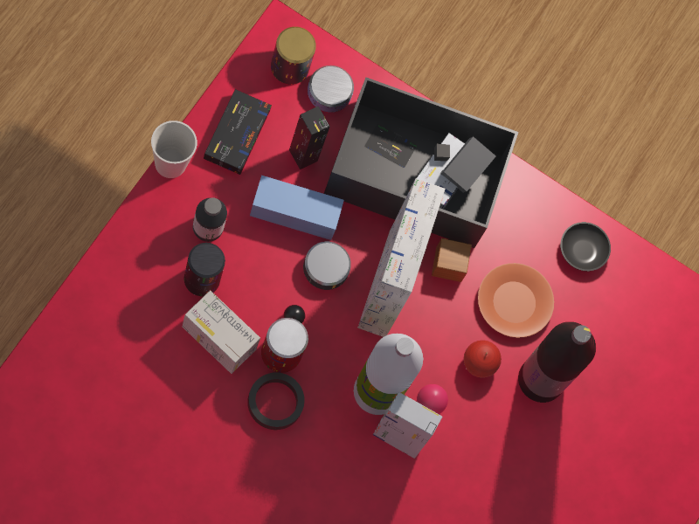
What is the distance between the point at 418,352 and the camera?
141.42 inches

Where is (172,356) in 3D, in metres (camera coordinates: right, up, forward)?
(-0.319, -0.171, 3.795)

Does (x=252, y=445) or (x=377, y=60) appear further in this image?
(x=377, y=60)

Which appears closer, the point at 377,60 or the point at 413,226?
the point at 413,226

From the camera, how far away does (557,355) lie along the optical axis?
143.10 inches

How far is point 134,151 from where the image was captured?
469.5cm

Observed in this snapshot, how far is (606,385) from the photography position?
3892 mm

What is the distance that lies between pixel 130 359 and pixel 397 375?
516mm

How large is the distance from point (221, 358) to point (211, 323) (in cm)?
7.3

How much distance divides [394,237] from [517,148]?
4.007 ft

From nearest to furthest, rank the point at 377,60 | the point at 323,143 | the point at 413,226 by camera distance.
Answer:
the point at 413,226
the point at 323,143
the point at 377,60

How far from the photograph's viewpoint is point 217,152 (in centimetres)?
389.5

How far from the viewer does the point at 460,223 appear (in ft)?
12.616

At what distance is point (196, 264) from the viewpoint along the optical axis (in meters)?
3.726

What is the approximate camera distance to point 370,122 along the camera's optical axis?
3.983 metres

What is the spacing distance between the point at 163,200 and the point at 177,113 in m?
0.882

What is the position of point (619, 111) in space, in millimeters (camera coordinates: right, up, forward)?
(628, 350, 4889)
